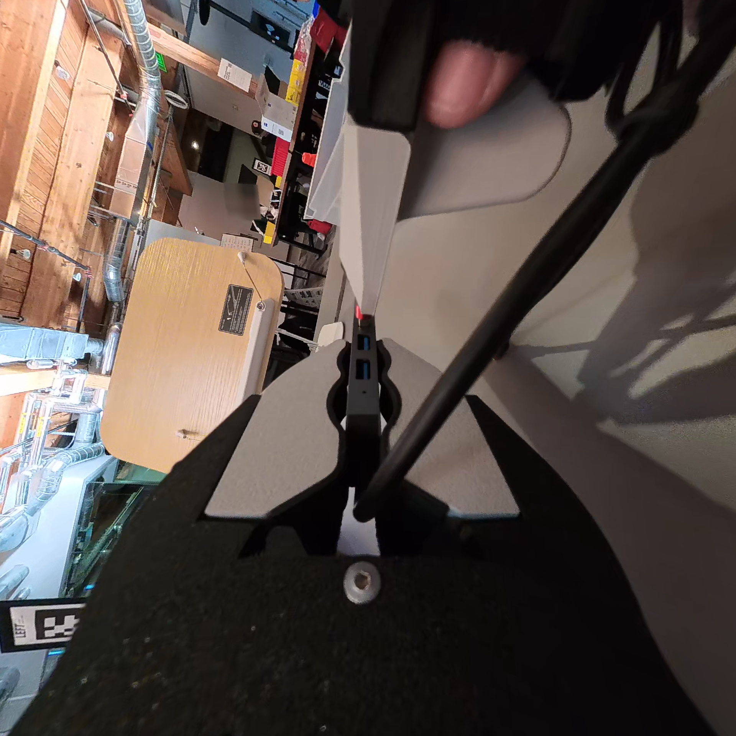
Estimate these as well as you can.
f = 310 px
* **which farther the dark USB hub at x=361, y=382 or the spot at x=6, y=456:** the spot at x=6, y=456
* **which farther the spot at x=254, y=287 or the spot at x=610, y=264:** the spot at x=254, y=287
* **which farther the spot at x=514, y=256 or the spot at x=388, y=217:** the spot at x=514, y=256
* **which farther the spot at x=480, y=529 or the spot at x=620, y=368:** the spot at x=620, y=368
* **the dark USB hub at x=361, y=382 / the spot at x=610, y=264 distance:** 129mm
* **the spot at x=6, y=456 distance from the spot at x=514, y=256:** 5715mm
